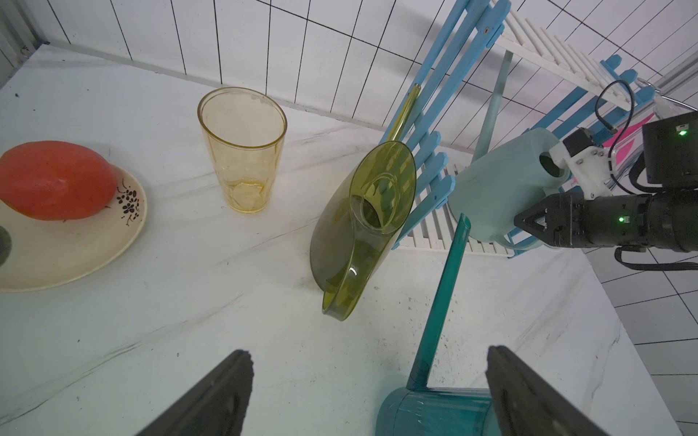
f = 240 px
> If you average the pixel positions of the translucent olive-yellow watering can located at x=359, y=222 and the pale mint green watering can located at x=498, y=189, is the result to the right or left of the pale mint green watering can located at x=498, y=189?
Left.
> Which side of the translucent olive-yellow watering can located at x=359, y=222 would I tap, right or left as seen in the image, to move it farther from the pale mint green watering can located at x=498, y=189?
Right.
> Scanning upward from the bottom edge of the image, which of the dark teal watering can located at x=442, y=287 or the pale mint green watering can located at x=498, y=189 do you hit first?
The dark teal watering can.
